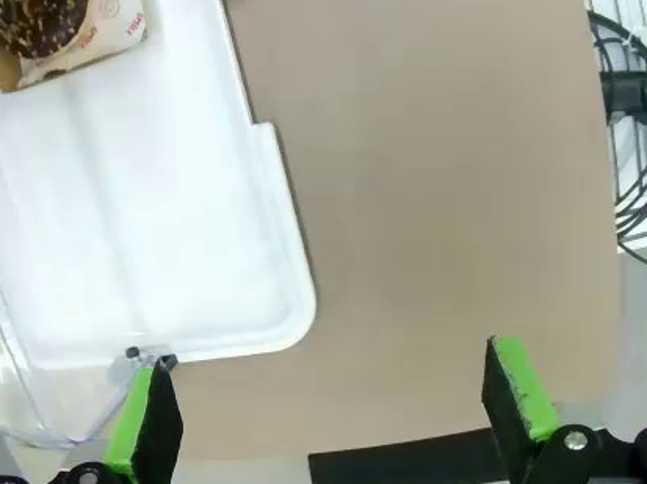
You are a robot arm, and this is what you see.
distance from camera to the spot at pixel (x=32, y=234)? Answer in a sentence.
From the lens, the spot at pixel (x=32, y=234) is about 46.6 centimeters away.
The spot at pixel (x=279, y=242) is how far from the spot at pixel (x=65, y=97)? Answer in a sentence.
The 3D distance between the spot at pixel (x=65, y=97) and the spot at pixel (x=279, y=242) comes to 21.4 centimeters.
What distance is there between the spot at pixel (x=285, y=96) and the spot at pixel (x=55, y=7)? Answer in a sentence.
The straight-line distance between the spot at pixel (x=285, y=96) and the spot at pixel (x=55, y=7) is 19.3 centimeters.
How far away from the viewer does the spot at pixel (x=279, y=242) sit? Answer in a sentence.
The camera is separated from the spot at pixel (x=279, y=242) by 42.9 centimeters.
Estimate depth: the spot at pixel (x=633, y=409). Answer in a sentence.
The scene depth at the spot at pixel (x=633, y=409) is 132.3 centimeters.
